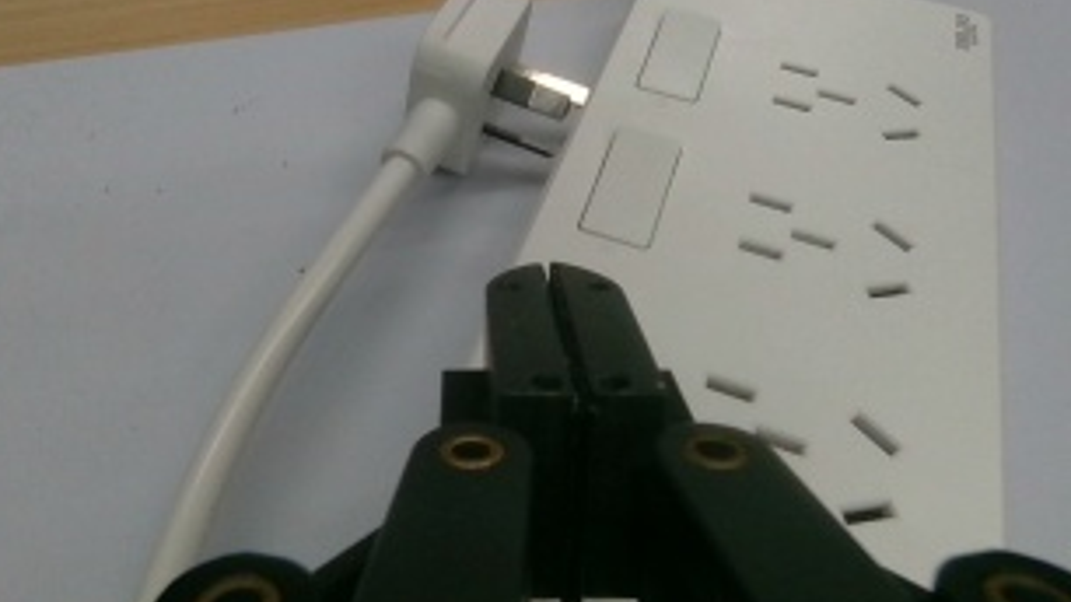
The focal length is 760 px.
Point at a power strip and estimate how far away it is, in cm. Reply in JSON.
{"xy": [771, 190], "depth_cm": 15.1}
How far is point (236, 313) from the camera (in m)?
0.162
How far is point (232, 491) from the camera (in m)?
0.140
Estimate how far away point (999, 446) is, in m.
0.121
